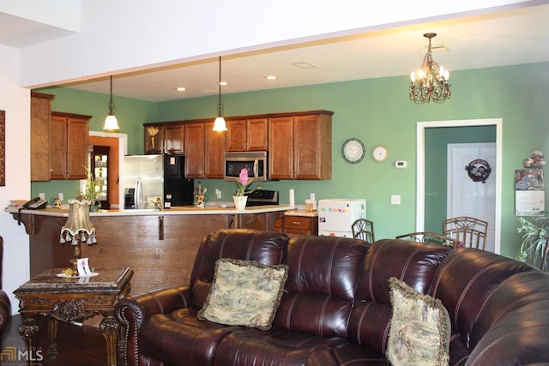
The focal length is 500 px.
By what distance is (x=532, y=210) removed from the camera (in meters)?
5.81

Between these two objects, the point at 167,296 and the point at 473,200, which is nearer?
the point at 167,296

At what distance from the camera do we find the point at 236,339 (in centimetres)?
294

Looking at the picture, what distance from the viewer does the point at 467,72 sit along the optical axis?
615 cm

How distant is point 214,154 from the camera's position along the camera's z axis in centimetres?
800

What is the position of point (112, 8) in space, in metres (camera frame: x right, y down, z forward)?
(-1.39, -1.51, 4.34)

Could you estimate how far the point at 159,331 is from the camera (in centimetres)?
315

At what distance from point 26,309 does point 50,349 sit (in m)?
0.86

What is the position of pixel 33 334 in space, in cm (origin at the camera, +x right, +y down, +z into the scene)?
(-160, 100, 334)

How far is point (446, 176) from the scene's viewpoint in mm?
7992

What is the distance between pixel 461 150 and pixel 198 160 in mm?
4155

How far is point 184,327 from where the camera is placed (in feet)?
10.2

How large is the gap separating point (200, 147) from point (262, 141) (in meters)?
1.19

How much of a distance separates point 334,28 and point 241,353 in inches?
80.6

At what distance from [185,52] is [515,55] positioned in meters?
3.66

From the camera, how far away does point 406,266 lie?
283cm

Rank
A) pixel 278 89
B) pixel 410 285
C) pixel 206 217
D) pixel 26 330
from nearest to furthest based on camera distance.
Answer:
pixel 410 285 → pixel 26 330 → pixel 206 217 → pixel 278 89

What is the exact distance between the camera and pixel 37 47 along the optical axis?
16.6 feet

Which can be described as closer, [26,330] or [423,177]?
[26,330]

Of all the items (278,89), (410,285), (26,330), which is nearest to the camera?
(410,285)

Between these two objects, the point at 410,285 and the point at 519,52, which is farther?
the point at 519,52

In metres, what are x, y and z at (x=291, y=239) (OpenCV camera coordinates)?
(0.12, 0.40, 3.56)

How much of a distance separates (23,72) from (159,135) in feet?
11.2
